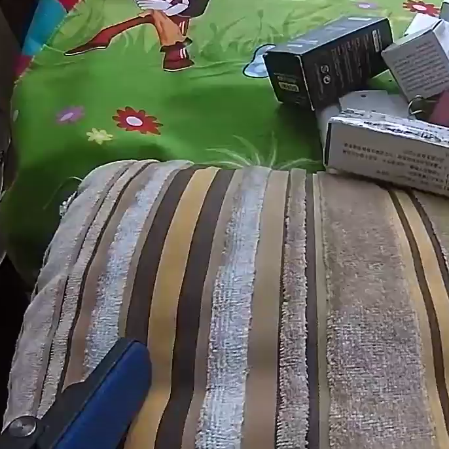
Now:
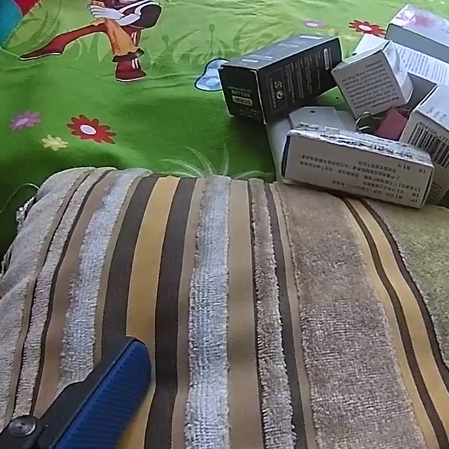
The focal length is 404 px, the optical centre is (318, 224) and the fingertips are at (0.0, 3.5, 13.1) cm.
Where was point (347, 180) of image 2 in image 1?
[392, 170]
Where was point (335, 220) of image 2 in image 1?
[375, 217]
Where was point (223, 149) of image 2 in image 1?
[271, 137]
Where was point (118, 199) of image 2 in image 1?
[151, 194]
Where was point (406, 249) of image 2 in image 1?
out of view
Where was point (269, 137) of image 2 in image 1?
[319, 124]
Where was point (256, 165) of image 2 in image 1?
[305, 153]
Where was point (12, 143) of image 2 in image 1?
[57, 137]
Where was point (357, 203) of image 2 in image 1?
[403, 195]
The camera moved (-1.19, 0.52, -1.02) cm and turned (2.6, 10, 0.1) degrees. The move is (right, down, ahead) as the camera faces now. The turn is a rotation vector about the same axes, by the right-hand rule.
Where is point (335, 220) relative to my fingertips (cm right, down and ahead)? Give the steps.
In image 1: (375, 217)
Lens distortion: small
With the camera's turn undone = (375, 217) rotated by (-2.6, -10, -0.1) degrees = (304, 235)
Shift in x = 304 - 335 = -31 px
Pixels from centre = 304 - 318 = -14 px
Depth = (focal length · move right - pixels from centre · move ahead) / shift = (404 · (-1.19) - (-14) · (-1.02)) / (-31) = (-480.76 - 14.28) / (-31) = -495.04 / (-31) = 16.0 cm
Right of the camera = (x - centre x) · depth / focal length = (335 - 318) · 16.0 / 404 = 0.7 cm
Down from the camera = (y - centre y) · depth / focal length = (220 - 224) · 16.0 / 404 = -0.2 cm
From the fingertips = (right, down, depth) - fingertips = (0.7, -0.2, 16.0) - (0.0, 3.5, 13.1) = (0.7, -3.7, 2.9) cm
Would the fingertips close on that exact spot? no
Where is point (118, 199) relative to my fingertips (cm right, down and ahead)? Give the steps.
In image 1: (151, 194)
Lens distortion: too large to triangulate
Depth ≈ 15.4 cm
Right of the camera ≈ -8.4 cm
Down from the camera ≈ -1.1 cm
From the fingertips = (right, down, depth) - fingertips = (-8.4, -1.1, 15.4) - (0.0, 3.5, 13.1) = (-8.4, -4.6, 2.3) cm
Would the fingertips close on that exact spot? no
